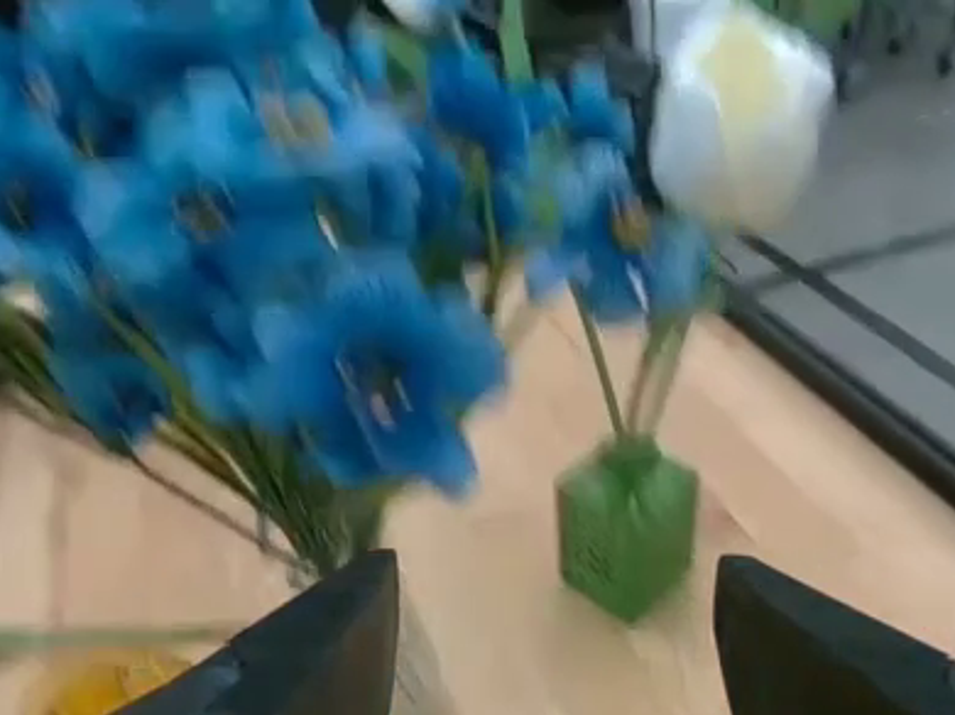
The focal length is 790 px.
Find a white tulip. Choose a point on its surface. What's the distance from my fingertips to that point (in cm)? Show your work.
Where the fingertips would meet: at (566, 579), depth ≈ 10.9 cm
White tulip: at (743, 99), depth ≈ 13.9 cm
Forward = object depth − fingertip depth = 13.9 − 10.9 = 3.0 cm
Right of the fingertips ≈ 3.4 cm
Down from the fingertips ≈ -8.0 cm
Total distance = √(forward² + right² + down²) = √(3.0² + 3.4² + (-8.0)²) = 9.2 cm
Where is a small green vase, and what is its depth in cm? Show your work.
Pixel: (628, 490)
Opposite edges: (559, 530), (694, 530)
Size in pixels = 694 − 559 = 135 px
Actual size ≈ 6.7 cm
Depth = focal length × actual size / size in pixels = 790 × 6.7 / 135 = 39.2 cm
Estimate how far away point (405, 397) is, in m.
0.115
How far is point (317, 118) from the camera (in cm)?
12.8
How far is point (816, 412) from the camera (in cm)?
51.6
